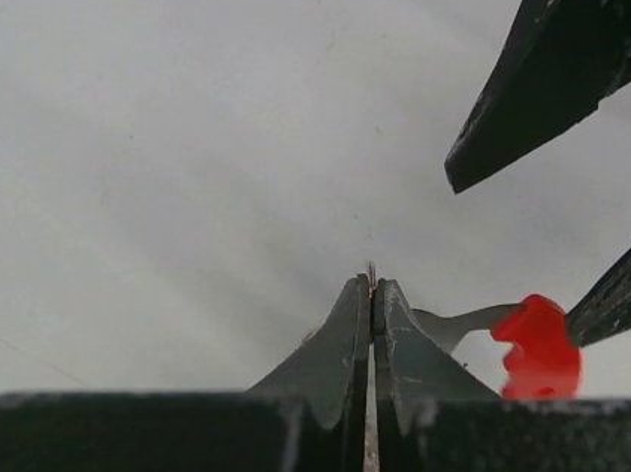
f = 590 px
point (223, 208) depth value - 0.398 meters.
point (449, 318) distance from viewpoint - 0.353 meters.
more remote of point (486, 105) and point (519, 221) - Point (519, 221).
3D dist point (486, 105) to point (449, 318) - 0.203 meters.
point (353, 111) camera depth - 0.406 meters.
line length point (353, 111) to point (373, 218) - 0.081 meters.
